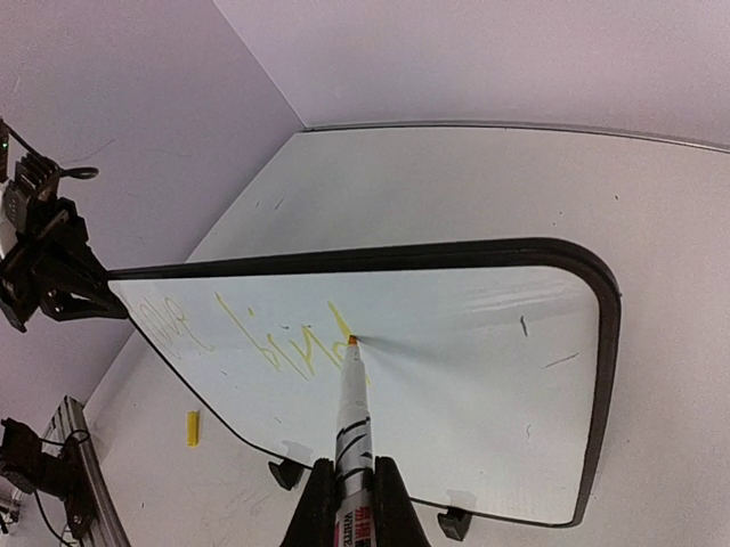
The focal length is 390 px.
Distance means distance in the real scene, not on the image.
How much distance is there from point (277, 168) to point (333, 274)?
659 millimetres

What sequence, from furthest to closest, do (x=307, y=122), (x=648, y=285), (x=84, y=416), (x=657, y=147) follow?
(x=307, y=122)
(x=84, y=416)
(x=657, y=147)
(x=648, y=285)

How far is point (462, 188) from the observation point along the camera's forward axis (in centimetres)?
44.3

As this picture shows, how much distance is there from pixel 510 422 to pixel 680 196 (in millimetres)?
326

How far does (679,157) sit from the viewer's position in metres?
0.307

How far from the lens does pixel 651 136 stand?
343 mm

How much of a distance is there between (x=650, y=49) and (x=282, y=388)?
0.465 metres

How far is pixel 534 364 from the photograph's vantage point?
107 mm

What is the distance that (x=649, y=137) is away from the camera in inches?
13.56

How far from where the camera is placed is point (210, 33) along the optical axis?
2.052ft

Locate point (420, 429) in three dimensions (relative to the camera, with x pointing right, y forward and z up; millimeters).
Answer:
(29, 168, -70)

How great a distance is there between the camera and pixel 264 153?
2.549ft

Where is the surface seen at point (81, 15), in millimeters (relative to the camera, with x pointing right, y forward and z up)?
(-464, 448, 438)

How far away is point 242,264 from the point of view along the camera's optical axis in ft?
0.471

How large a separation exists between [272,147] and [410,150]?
36.5 centimetres

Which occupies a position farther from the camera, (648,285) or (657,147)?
(657,147)

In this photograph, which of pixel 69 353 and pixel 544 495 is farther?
pixel 69 353
